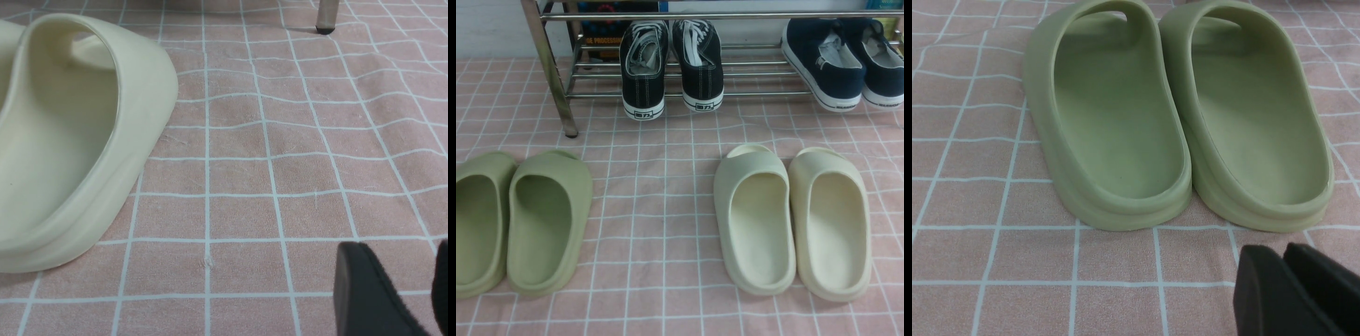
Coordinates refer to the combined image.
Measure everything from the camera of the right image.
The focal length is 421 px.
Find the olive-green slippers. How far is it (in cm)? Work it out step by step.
Location: (1174, 117)
Edges: (1032, 115), (1317, 115)
Apparent span = 1317 − 1032 = 285 px
Actual span ≈ 19.5 cm
Distance from the camera = focal length × actual span ÷ apparent span = 421 × 19.5 ÷ 285 = 28.8 cm
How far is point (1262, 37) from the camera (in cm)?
32.8
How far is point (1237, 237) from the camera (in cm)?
26.0
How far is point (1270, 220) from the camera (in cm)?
25.0
